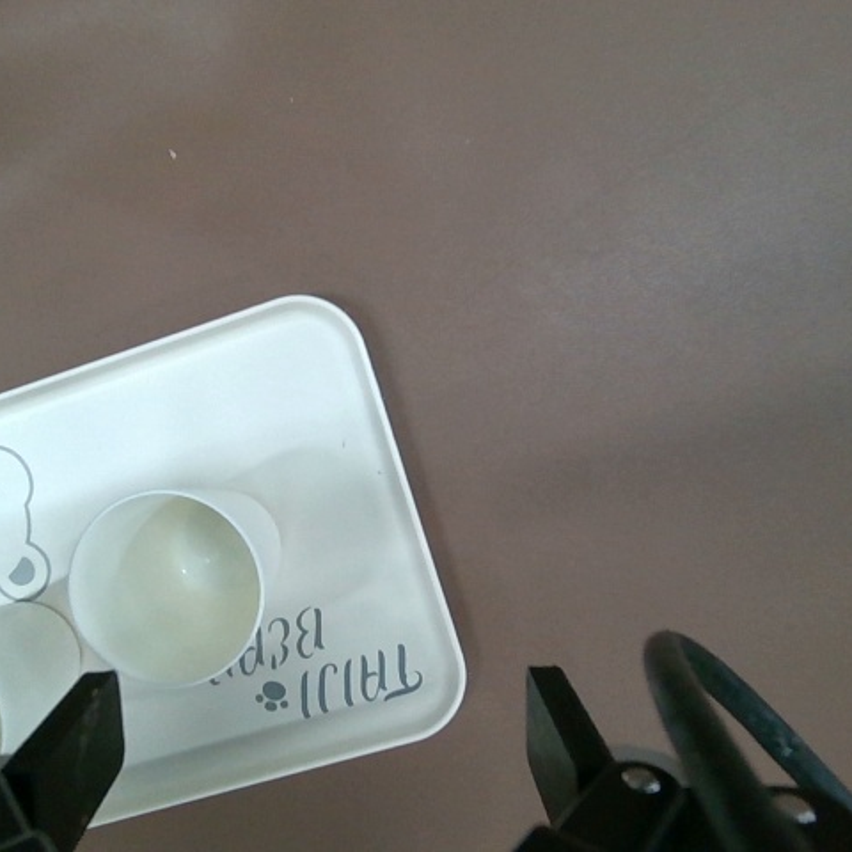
What forward advance puts the fingertips level with the cup located at x=173, y=567? -> ~17.7 centimeters
From the jaws, how far left or right is the cup located at x=173, y=567? -> 8.5 centimeters to the left
What is the up/down distance the TCP must travel in the tool frame to align with the tray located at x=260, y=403? -> 5.1 centimeters up
How far is the tray laterally from where the fingertips are? -> 4.1 centimeters to the left
From the tips of the fingers, how far forward along the approach axis is the tray? -> ~18.2 centimeters
